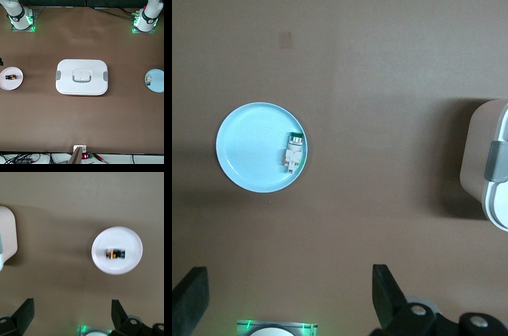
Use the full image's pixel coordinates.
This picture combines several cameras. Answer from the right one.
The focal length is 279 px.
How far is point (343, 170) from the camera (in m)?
0.59
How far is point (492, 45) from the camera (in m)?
0.53
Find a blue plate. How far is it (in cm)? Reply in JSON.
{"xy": [262, 146], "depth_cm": 57.6}
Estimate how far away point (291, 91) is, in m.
0.55
